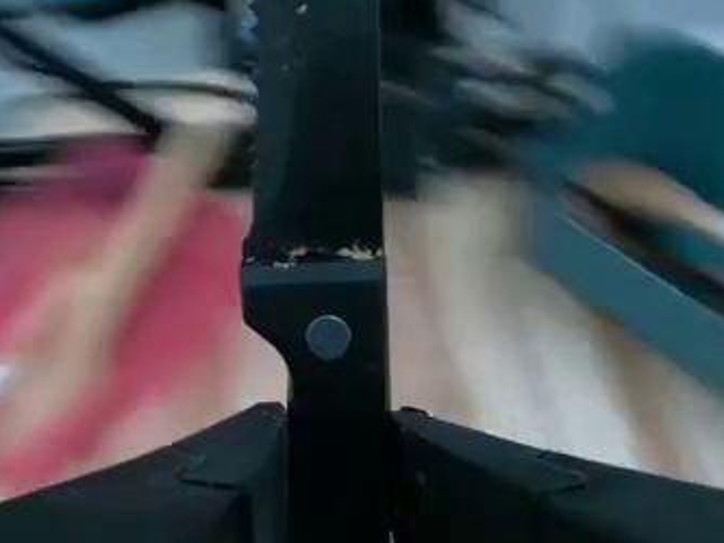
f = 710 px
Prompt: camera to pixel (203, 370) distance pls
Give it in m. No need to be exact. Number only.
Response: 0.51

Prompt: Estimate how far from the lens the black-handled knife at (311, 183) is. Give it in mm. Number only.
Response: 100

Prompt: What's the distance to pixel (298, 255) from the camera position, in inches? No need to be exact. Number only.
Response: 4

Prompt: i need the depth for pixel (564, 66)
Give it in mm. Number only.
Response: 417

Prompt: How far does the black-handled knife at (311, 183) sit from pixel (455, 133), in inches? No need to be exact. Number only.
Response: 12

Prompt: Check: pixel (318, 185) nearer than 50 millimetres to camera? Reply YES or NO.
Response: NO

